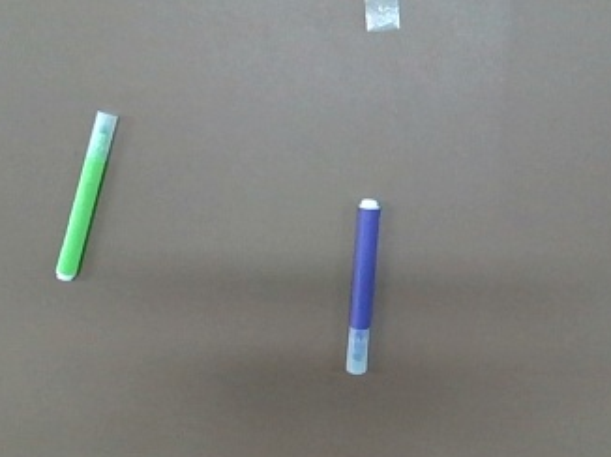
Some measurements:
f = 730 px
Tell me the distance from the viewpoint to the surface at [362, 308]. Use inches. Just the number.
21.1

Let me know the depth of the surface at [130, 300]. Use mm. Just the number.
559

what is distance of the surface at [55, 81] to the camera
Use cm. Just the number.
54.1

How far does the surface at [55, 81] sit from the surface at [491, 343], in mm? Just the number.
381

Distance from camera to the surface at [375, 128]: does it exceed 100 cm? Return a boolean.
false

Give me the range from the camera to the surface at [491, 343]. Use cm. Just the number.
54.4

